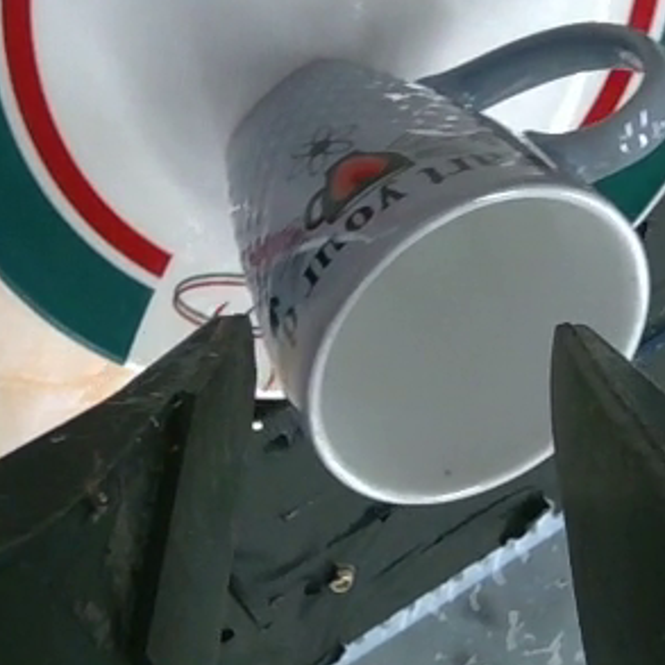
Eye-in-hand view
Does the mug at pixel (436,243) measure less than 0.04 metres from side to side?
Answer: no
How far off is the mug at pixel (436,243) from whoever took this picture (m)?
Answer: 0.16
